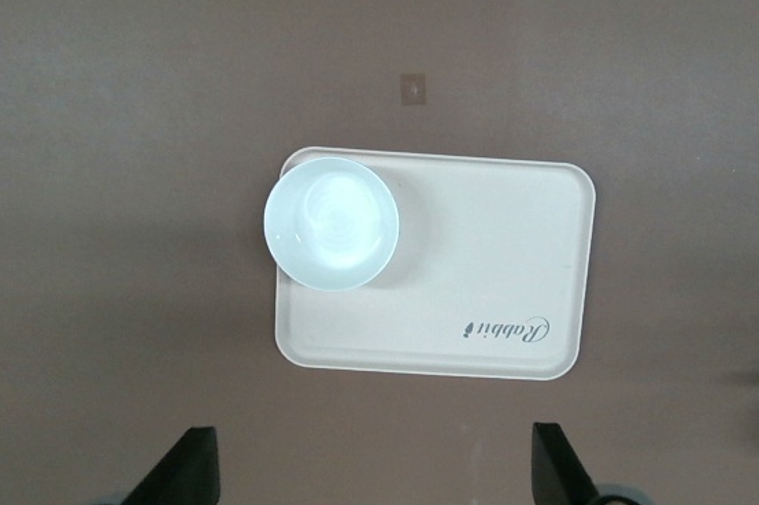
Q1. What three-part shift, in the hand's frame, reaches the bowl near [332, 211], in cm? Tell me briefly.
A1. It needs 6.5 centimetres to the left, 5.4 centimetres up and 34.6 centimetres forward.

Q2. Robot, is the tray near [478, 293] under 90 centimetres from your finger tips?
A2. Yes

